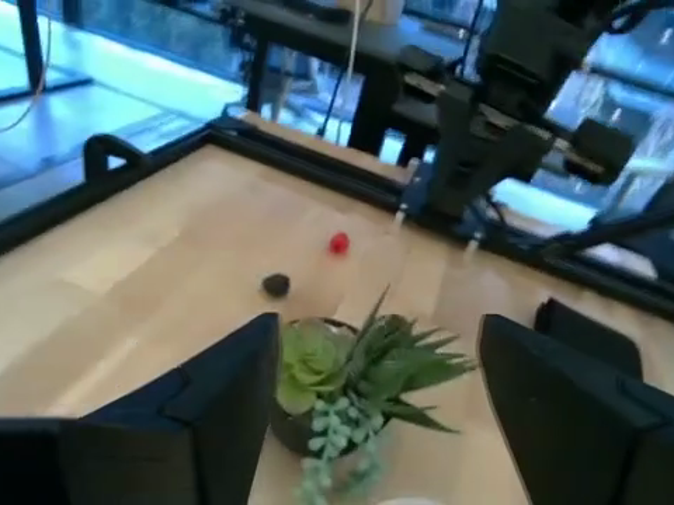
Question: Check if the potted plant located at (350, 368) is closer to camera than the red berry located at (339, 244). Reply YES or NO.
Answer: YES

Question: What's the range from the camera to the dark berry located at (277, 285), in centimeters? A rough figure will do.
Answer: around 46 centimeters

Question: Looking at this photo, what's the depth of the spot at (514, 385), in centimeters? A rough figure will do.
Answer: around 9 centimeters

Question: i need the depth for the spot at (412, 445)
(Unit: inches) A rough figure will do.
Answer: around 14 inches

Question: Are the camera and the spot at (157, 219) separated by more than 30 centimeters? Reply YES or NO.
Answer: YES

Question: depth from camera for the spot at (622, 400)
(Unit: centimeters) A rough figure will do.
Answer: around 6 centimeters

